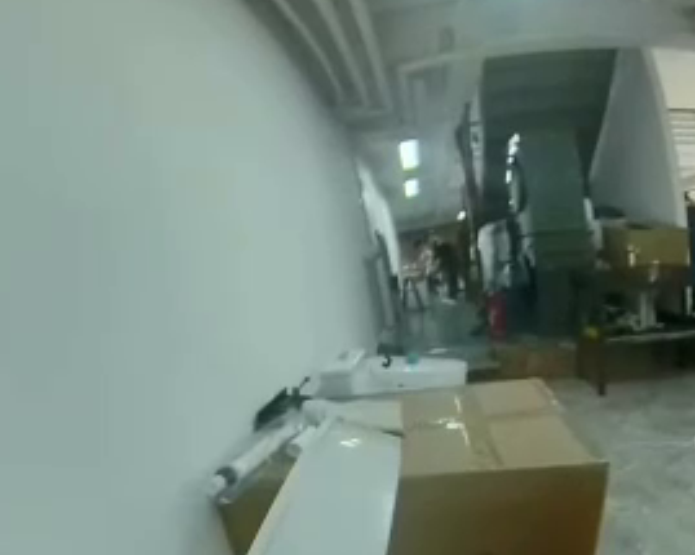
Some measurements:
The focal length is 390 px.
[request] What's the camera depth reading for pixel <319, 339>? Reply in plain English.
[reply] 184 cm.
[request] Which is the more distant of pixel <171, 419> and pixel <616, 491>? Reply in plain English.
[reply] Pixel <616, 491> is further.
[request] How far away from the viewer does pixel <355, 63> sit? Reply in plain English.
[reply] Its depth is about 296 cm.
[request] what is the distance from camera to pixel <489, 189> minus the distance to pixel <313, 331>
Reply in plain English.
[reply] Pixel <489, 189> sits 282 cm further back.
[request] What distance is pixel <135, 321> from the camera at? Reply in plain English.
[reply] It's 66 cm away.
[request] dist pixel <313, 331> to pixel <616, 491>? Reply in plain English.
[reply] My estimate is 155 cm.
[request] How far do you reckon pixel <489, 189> is from pixel <319, 339>? Reply in plain English.
[reply] About 351 cm.
[request] Measure how far pixel <171, 419> and pixel <355, 63> are from each other. Reply in plain English.
[reply] Best guess: 297 cm.
